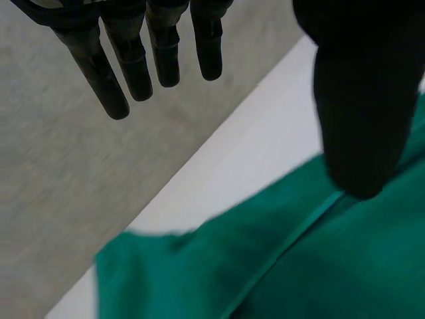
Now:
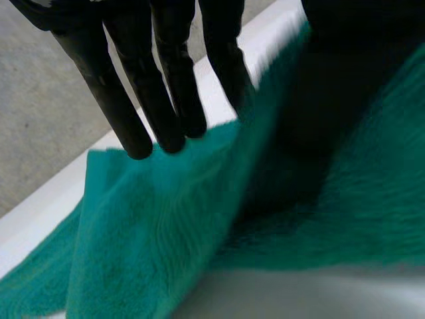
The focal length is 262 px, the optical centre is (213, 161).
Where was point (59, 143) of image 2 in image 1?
[127, 199]
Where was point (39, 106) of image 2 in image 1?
[110, 171]
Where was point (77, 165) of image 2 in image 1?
[145, 218]
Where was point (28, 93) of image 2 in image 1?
[102, 161]
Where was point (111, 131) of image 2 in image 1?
[168, 183]
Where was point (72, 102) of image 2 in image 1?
[135, 163]
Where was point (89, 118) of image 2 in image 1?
[149, 174]
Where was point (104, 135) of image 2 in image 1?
[163, 188]
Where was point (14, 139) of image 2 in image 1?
[94, 201]
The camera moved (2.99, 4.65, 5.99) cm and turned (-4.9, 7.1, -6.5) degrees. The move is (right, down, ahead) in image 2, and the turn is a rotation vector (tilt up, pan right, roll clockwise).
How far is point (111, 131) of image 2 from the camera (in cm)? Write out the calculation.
Match in image 1: (168, 183)
Lens distortion: small
With the camera's turn undone = (168, 183) rotated by (4.9, -7.1, 6.5) degrees = (133, 154)
Shift in y = 154 - 131 = 23 px
Pixels from centre = 154 - 161 = -7 px
Depth = (focal length * move down - pixels from centre * move ahead) / shift = (262 * 4.65 - (-7) * 5.99) / 23 = (1218.3 - (-41.93)) / 23 = 1260.23 / 23 = 54.8 cm
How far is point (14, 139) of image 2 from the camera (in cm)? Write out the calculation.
Match in image 1: (94, 201)
Lens distortion: small
With the camera's turn undone = (94, 201) rotated by (4.9, -7.1, 6.5) degrees = (51, 164)
Shift in x = 51 - 14 = 37 px
Pixels from centre = 51 - 213 = -162 px
Depth = (focal length * move right - pixels from centre * move ahead) / shift = (262 * 2.99 - (-162) * 5.99) / 37 = (783.38 - (-970.38)) / 37 = 1753.76 / 37 = 47.4 cm
